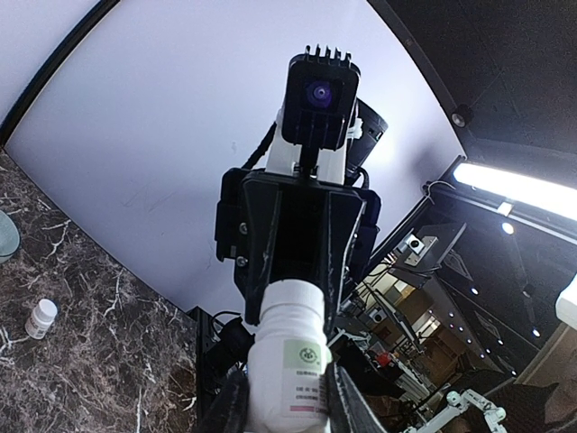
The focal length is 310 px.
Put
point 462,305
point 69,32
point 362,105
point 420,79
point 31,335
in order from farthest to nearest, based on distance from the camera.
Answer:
point 462,305 → point 420,79 → point 69,32 → point 31,335 → point 362,105

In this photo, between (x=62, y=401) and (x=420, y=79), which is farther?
(x=420, y=79)

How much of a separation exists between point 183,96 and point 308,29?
35.3cm

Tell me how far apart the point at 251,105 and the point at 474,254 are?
15.829ft

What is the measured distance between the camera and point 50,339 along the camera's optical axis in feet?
1.12

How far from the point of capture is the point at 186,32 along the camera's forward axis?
0.63m

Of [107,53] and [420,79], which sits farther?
[420,79]

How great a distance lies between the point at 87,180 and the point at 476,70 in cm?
324.4

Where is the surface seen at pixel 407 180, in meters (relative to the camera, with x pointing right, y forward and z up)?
(0.377, 0.862, 0.109)

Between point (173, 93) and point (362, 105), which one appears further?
point (173, 93)

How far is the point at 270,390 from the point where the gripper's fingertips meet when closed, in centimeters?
1.5

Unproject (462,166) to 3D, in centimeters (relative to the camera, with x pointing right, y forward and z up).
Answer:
(48.3, 72.1, 13.7)

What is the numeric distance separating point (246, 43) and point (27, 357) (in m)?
0.75

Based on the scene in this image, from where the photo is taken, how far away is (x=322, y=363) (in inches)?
3.51

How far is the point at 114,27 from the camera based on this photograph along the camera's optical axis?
0.59 meters

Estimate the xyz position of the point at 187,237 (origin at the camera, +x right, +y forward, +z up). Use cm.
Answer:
(-23.9, 76.5, -5.1)

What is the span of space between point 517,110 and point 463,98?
0.64 metres

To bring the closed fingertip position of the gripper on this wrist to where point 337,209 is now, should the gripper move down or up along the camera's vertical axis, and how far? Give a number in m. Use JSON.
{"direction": "up", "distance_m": 0.058}

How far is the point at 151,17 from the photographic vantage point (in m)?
0.60

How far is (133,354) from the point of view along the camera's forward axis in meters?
0.47

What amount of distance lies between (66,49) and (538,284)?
5003 millimetres

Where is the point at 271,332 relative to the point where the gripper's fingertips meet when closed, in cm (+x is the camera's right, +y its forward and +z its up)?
(-0.5, 0.4, 1.7)

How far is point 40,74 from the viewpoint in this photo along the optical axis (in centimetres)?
54.5

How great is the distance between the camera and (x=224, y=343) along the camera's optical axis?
0.60 meters

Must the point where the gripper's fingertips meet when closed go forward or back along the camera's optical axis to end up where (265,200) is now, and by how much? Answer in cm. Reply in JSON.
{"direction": "forward", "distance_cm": 6.6}

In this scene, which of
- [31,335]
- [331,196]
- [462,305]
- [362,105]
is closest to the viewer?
[331,196]

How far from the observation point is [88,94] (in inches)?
24.29
